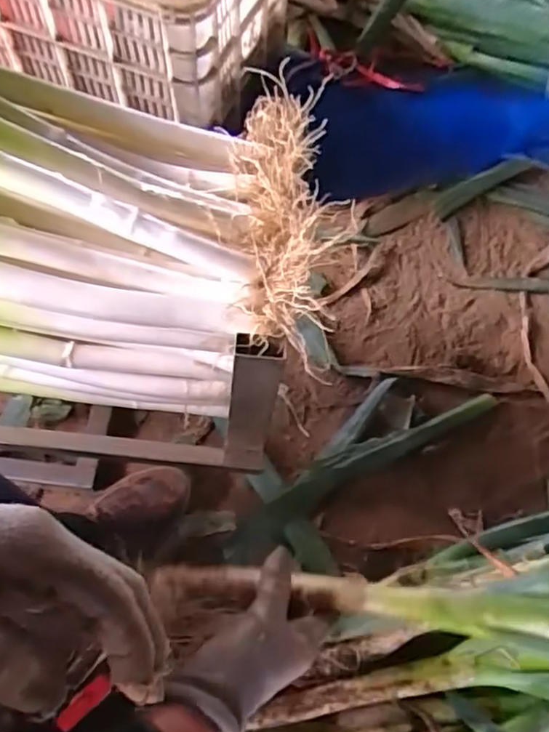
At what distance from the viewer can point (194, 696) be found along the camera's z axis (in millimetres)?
353

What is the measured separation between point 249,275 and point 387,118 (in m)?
0.709

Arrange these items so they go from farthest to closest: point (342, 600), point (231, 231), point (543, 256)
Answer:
point (543, 256), point (231, 231), point (342, 600)

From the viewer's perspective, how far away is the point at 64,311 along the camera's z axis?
1.493 feet

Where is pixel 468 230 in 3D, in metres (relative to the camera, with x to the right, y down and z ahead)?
(0.310, -0.206, 0.933)

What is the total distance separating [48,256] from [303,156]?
229mm

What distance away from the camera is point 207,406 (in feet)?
1.867

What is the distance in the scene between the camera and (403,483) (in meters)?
0.725

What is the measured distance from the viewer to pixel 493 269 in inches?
35.32

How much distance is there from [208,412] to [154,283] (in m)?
0.158

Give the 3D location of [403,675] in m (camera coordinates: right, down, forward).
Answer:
(0.125, 0.297, 0.515)

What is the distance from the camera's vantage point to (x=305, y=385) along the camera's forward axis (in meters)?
0.794

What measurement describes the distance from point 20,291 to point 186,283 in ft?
0.402

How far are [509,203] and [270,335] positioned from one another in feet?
2.208

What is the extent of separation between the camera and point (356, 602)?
45.2 centimetres

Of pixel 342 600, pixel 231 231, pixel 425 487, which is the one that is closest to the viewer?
pixel 342 600

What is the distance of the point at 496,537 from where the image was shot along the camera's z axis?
640 mm

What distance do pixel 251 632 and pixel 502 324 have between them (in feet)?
2.093

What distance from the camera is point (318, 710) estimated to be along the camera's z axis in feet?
1.658

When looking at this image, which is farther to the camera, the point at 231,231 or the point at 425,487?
the point at 425,487

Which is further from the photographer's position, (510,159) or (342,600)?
(510,159)

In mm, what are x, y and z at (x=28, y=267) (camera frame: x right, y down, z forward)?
(-182, -69, 452)

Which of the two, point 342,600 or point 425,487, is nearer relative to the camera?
point 342,600
